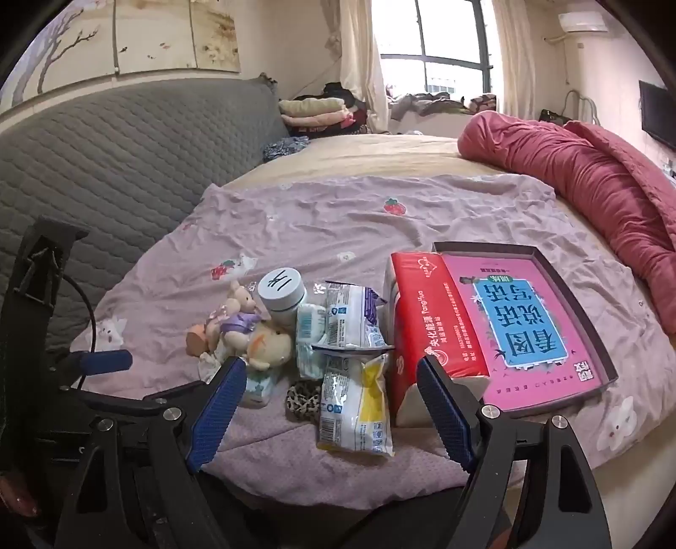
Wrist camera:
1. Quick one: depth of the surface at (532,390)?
21.9 cm
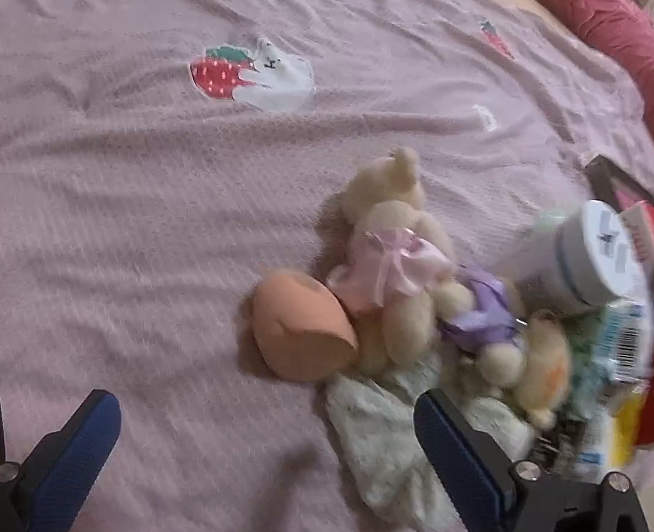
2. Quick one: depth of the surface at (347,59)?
28.7 cm
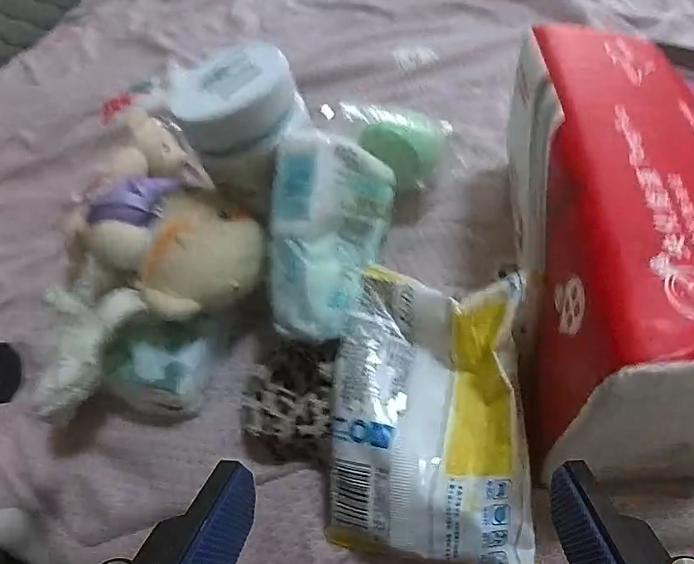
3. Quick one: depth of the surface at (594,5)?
36.5 cm
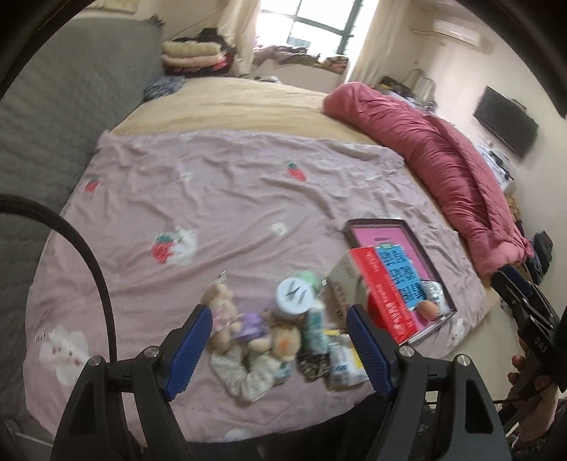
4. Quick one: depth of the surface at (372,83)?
242.5 cm
